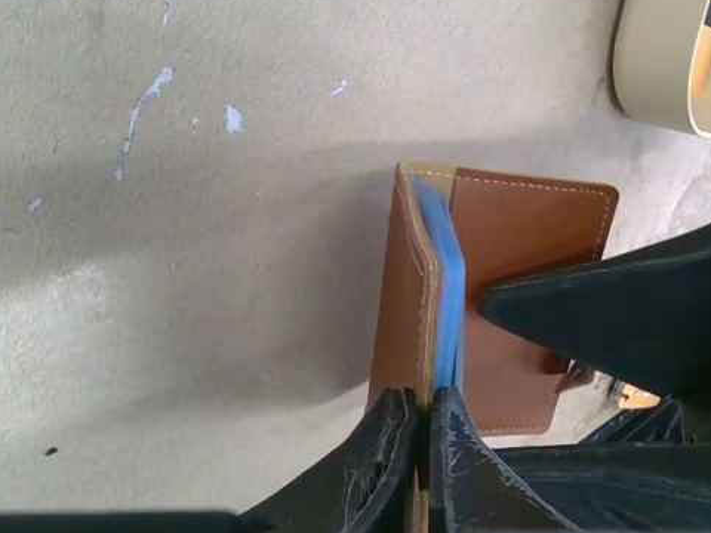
Input: Nearer to camera: the spot at pixel (175, 345), or the spot at pixel (8, 307)?
Output: It's the spot at pixel (8, 307).
Input: Give the depth of the spot at pixel (159, 335) relative to the camera. I need it in centimeters.
Output: 19.1 cm from the camera.
Input: Camera-to-spot at pixel (317, 344) range? I need it in centimeters.
Output: Close to 23.0 cm.
Input: Say how far the spot at pixel (317, 344) is from the spot at pixel (175, 345). I need it in centimeters.
Output: Just about 5.3 cm.
Input: distance from the spot at pixel (702, 51) to the spot at pixel (571, 502)? I need it in centimeters.
Output: approx 29.1 cm
Input: For this image, determine the depth of the spot at pixel (575, 381). I need it in centimeters.
Output: The depth is 22.6 cm.
